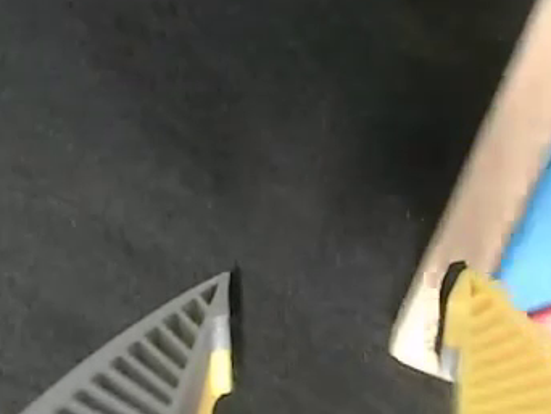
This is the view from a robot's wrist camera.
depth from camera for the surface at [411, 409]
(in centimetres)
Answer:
Approximately 14.4 cm
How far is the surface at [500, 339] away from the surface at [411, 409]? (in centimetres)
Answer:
Approximately 4.1 cm
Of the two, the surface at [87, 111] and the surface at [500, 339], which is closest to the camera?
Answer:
The surface at [500, 339]
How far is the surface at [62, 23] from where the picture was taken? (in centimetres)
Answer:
Approximately 13.1 cm
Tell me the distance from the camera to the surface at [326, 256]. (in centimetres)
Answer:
Approximately 13.6 cm
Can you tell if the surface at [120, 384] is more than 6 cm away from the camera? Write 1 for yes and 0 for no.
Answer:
1
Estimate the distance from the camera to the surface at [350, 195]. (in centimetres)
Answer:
Approximately 13.1 cm
